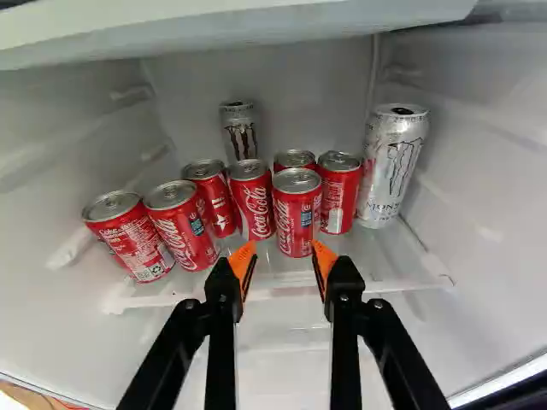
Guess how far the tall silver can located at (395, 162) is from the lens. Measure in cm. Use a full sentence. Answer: In this image, the depth of the tall silver can located at (395, 162) is roughly 23.1 cm.
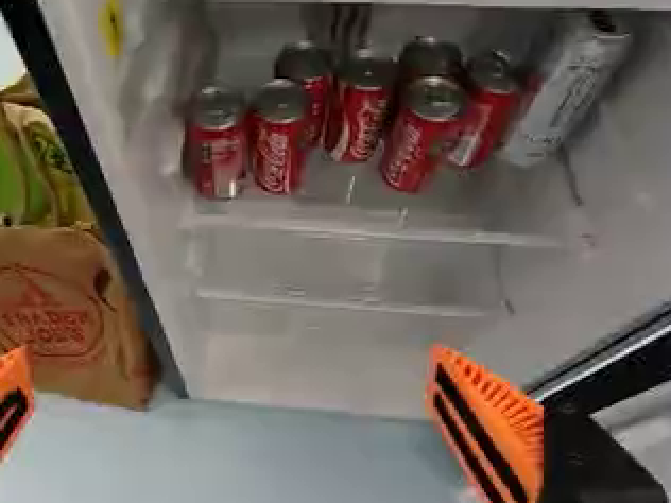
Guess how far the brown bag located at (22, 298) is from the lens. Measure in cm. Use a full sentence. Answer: In this image, the depth of the brown bag located at (22, 298) is roughly 58.6 cm.
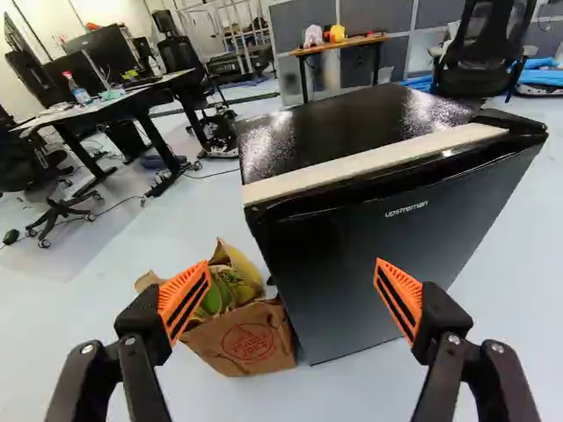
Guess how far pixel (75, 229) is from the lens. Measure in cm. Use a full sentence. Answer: In this image, the depth of pixel (75, 229) is roughly 185.4 cm.
